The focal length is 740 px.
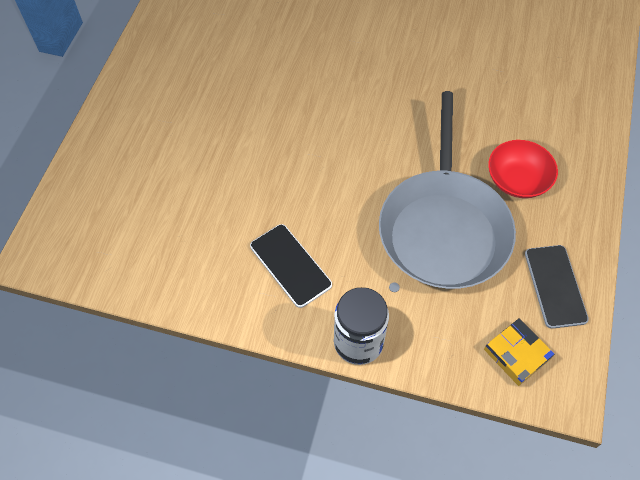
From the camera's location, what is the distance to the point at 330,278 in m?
1.304

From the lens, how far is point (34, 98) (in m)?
2.716

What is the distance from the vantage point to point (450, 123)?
139.3 cm

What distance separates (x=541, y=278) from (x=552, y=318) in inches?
2.99

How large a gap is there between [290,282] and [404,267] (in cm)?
20.1

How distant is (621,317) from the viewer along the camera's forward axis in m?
2.285

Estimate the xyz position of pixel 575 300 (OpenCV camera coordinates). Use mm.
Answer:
(439, 104, 1273)

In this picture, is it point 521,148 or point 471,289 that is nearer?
point 471,289

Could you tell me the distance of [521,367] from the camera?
119.5 cm

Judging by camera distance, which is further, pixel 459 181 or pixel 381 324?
pixel 459 181

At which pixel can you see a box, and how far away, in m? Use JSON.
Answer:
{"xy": [519, 351], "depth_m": 1.208}

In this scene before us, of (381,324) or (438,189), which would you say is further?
(438,189)

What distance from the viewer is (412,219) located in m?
1.357

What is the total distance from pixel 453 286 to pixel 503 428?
1025mm

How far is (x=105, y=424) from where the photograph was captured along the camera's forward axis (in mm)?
2128

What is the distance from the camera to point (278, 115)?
1.481 metres

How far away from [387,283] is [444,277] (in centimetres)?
10.1

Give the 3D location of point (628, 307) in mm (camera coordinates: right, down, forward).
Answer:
(959, 210, 2302)
